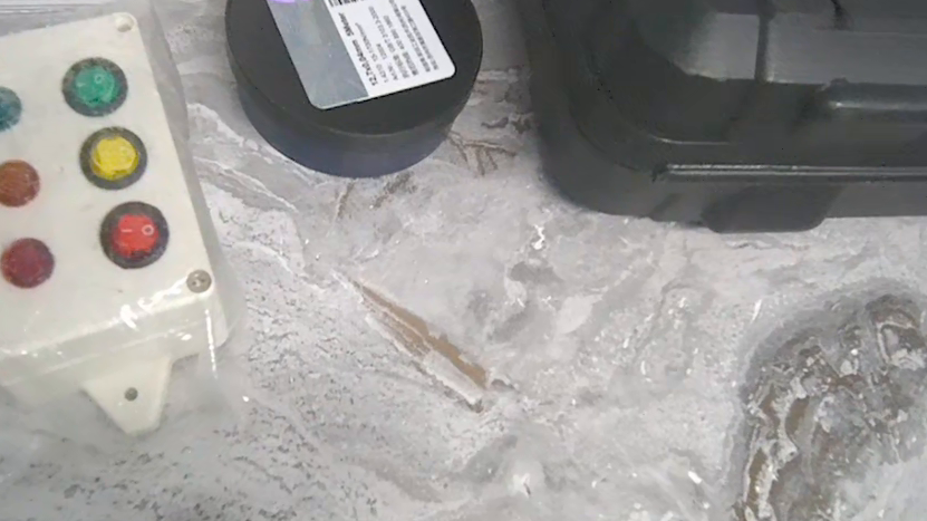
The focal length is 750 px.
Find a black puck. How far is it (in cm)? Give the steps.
Location: (350, 16)
Edges: (230, 52), (481, 52)
Apparent size = 481 - 230 = 251 px
Physical size ≈ 7.9 cm
Distance = focal length × physical size / apparent size = 750 × 7.9 / 251 = 23.6 cm
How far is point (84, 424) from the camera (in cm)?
19.9
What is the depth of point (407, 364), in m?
0.22
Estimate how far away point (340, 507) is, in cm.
20.0
